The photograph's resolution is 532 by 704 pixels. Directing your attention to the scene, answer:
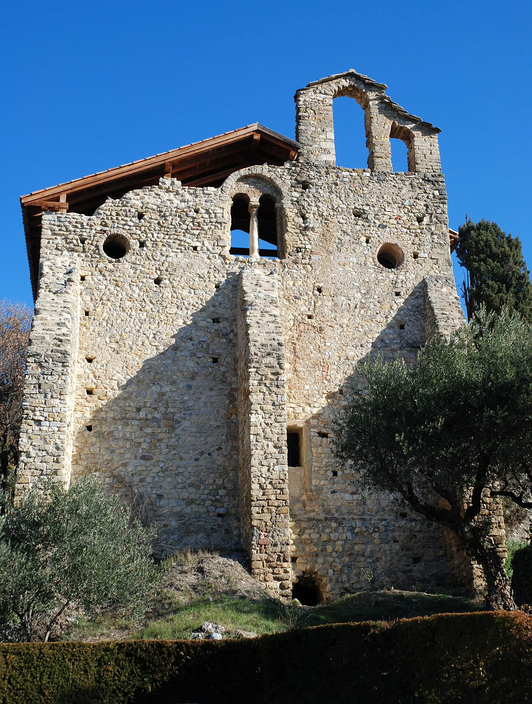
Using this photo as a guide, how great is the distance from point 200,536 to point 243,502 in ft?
3.72

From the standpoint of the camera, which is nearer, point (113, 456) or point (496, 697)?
point (496, 697)

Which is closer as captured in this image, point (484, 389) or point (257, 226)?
point (484, 389)

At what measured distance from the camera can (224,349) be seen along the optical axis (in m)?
16.0

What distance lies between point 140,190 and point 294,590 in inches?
396

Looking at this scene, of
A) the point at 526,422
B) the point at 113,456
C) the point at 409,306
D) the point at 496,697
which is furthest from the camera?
the point at 409,306

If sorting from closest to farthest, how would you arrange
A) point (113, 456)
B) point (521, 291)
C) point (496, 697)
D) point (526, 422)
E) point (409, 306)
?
point (496, 697) → point (526, 422) → point (113, 456) → point (409, 306) → point (521, 291)

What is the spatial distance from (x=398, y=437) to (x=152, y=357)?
6.04 m

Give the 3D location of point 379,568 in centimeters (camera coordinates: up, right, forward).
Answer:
(-453, 237, 1445)

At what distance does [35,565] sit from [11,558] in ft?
1.30

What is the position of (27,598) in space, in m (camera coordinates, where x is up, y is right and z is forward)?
(-3.69, -3.56, 10.34)

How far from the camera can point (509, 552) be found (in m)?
15.2

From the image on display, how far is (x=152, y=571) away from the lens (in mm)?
12156

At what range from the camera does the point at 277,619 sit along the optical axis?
1145cm

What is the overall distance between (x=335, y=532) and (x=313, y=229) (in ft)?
24.6

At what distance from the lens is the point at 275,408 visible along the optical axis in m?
14.2

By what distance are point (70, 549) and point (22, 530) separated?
875 millimetres

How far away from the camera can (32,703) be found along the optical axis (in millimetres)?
8812

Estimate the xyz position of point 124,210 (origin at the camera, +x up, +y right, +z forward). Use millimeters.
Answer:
(3437, -3434, 16781)

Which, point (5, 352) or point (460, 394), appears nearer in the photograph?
point (460, 394)

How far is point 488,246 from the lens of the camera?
21.2 meters

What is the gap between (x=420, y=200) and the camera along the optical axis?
1841 centimetres

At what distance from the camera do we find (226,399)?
51.0 ft
